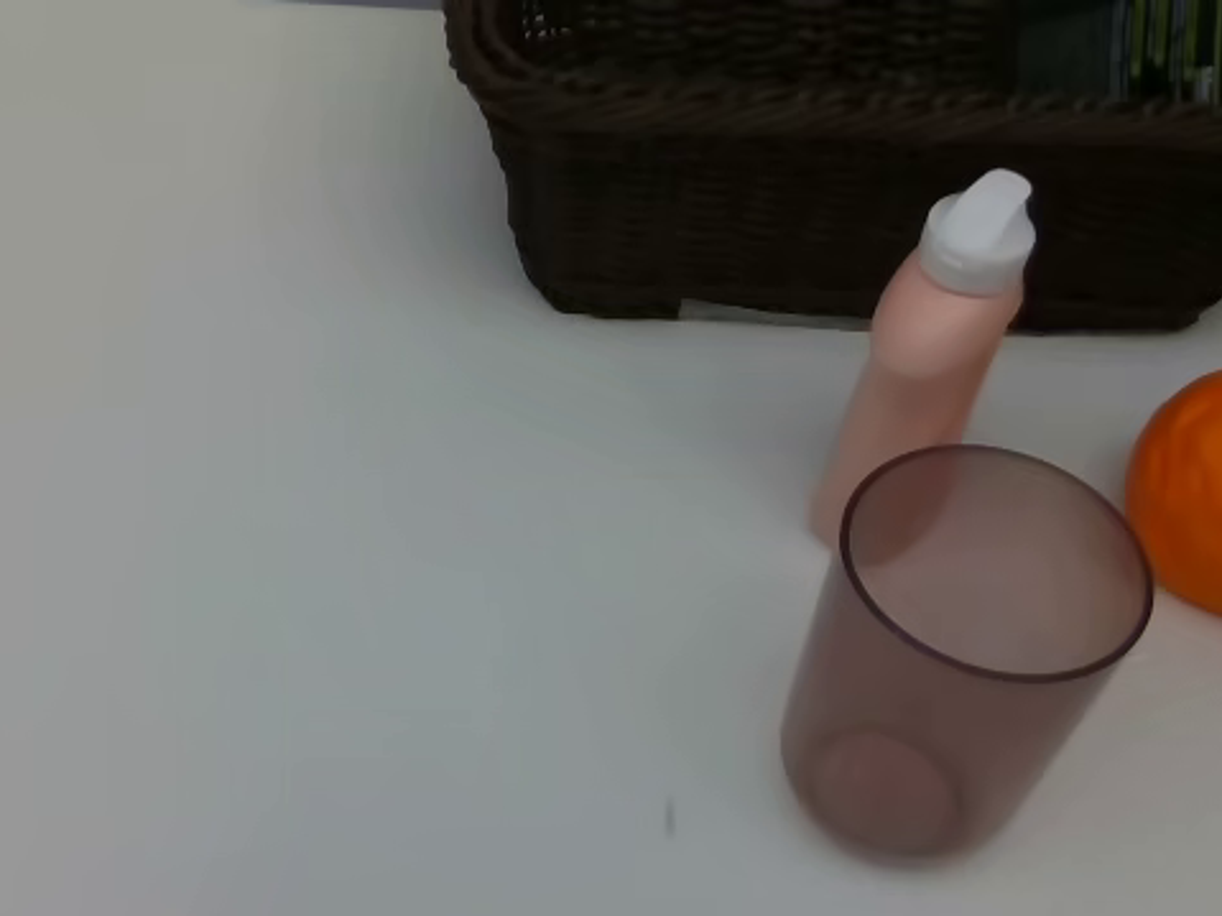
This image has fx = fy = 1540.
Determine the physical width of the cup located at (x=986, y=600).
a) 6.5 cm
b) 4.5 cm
a)
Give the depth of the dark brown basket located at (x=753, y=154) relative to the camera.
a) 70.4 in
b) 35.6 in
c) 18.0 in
c)
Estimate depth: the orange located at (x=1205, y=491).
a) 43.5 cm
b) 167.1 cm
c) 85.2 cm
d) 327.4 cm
a)
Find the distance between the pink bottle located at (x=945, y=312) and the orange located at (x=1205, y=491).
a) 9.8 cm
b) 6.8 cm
a)
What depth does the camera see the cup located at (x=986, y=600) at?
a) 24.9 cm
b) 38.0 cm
b)
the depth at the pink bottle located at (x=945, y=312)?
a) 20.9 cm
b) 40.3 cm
b)
